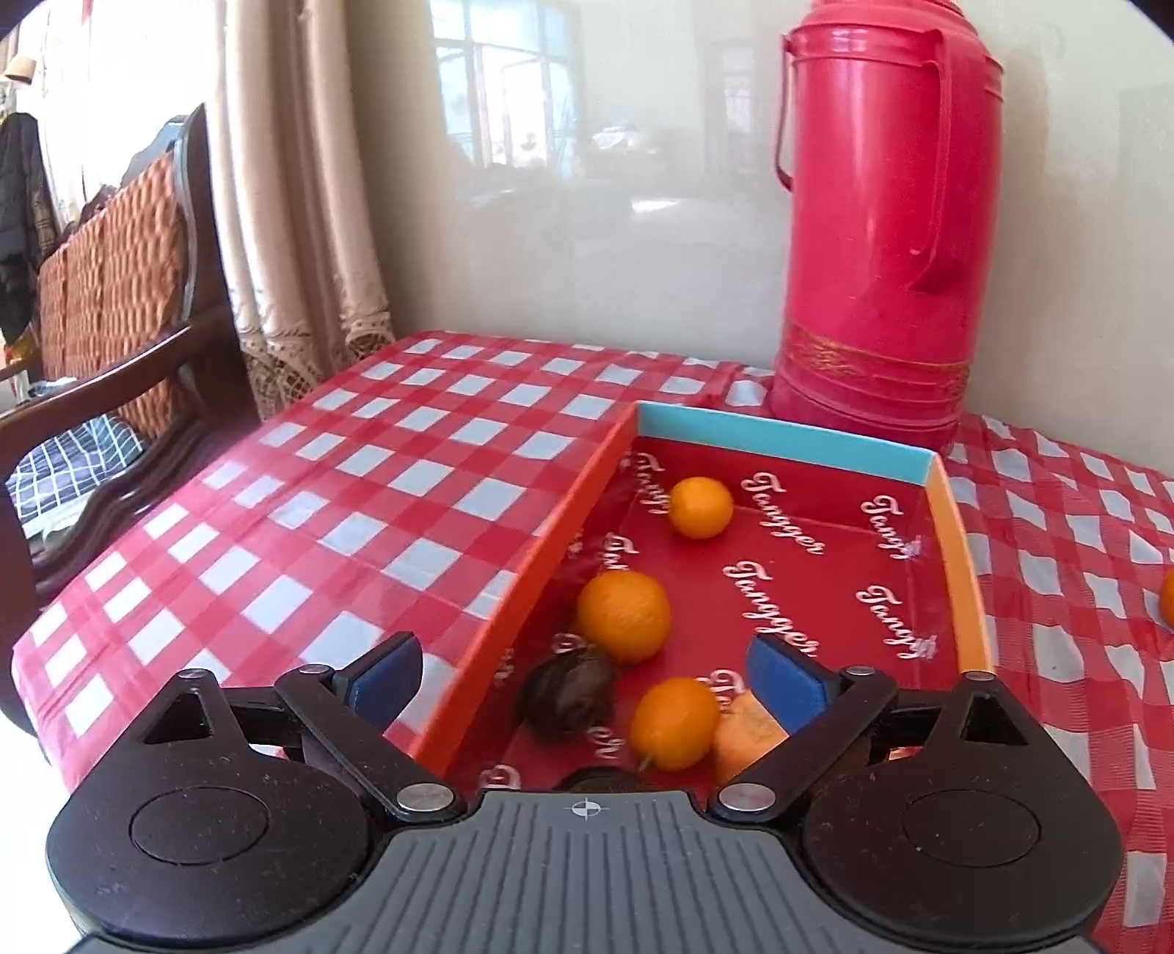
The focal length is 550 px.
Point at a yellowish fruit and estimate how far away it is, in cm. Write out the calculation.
Location: (698, 501)
Opposite edges: (668, 508), (734, 508)
Span in the image = 734 - 668 = 66 px
Actual span ≈ 3.3 cm
Distance from the camera = focal length × actual span / span in the image = 550 × 3.3 / 66 = 27.5 cm
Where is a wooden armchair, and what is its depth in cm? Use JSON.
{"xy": [136, 312], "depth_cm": 62.6}
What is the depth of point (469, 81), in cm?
43.3
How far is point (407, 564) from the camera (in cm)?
27.9
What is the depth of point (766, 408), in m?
0.393
